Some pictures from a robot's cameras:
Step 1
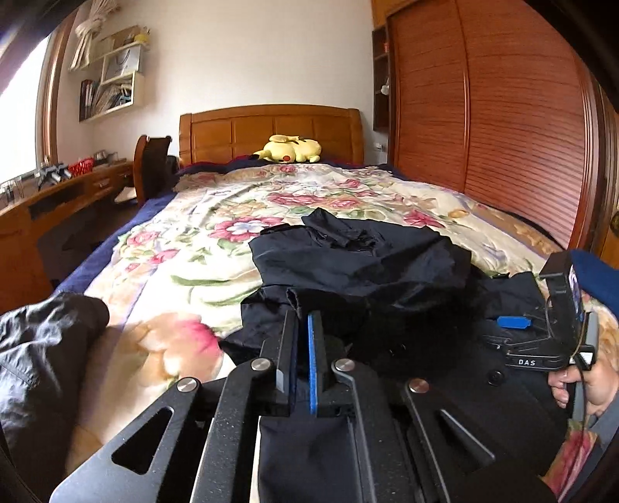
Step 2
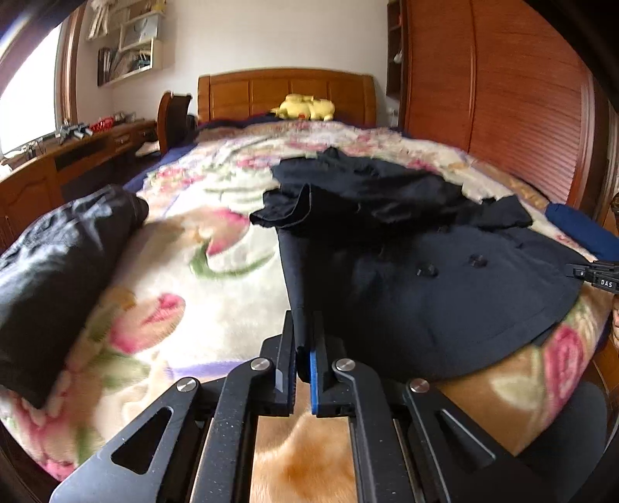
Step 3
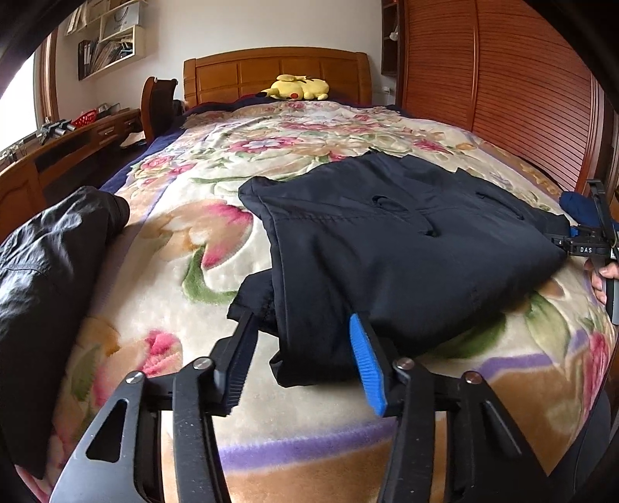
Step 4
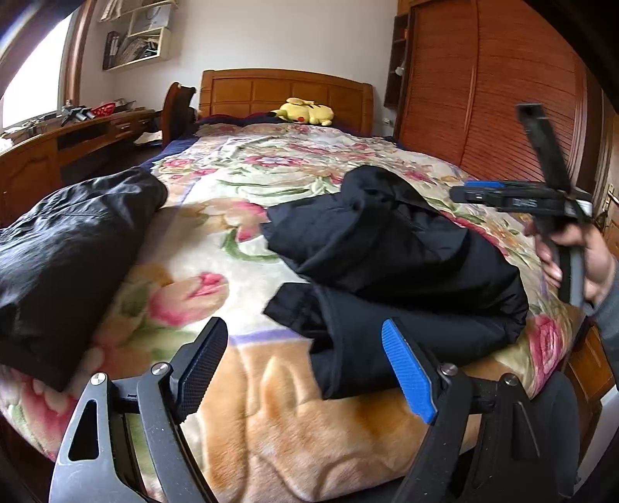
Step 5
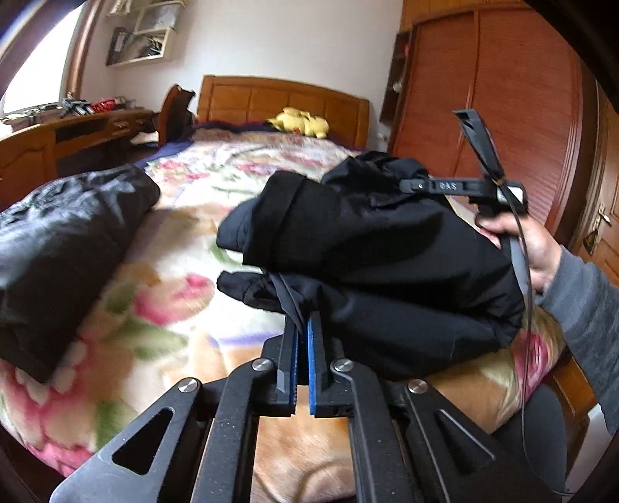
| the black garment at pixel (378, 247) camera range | 13.2 cm |
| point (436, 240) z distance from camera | 13.8 cm |
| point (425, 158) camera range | 130.4 cm |
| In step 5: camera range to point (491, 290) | 13.8 cm |
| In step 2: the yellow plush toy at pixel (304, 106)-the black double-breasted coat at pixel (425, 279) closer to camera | the black double-breasted coat |
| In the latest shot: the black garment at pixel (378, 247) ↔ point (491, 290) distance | 10.2 cm |
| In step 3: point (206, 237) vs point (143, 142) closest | point (206, 237) |
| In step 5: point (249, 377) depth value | 6.9 cm |
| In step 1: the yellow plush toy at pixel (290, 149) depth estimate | 143.4 cm |
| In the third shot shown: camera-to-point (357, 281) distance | 13.1 cm |
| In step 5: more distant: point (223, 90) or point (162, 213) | point (223, 90) |
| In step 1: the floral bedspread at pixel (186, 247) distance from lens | 50.2 cm |
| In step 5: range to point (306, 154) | 119.0 cm |
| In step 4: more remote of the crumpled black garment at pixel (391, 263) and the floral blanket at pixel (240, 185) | the floral blanket |
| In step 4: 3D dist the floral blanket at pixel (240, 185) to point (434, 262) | 42.1 cm |
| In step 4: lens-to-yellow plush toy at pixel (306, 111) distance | 143.9 cm |
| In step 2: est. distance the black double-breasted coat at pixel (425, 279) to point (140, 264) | 33.3 cm |
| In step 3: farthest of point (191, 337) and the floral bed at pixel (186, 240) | the floral bed at pixel (186, 240) |
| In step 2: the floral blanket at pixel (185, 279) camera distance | 23.5 cm |
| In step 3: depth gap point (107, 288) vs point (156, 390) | 12.3 cm |
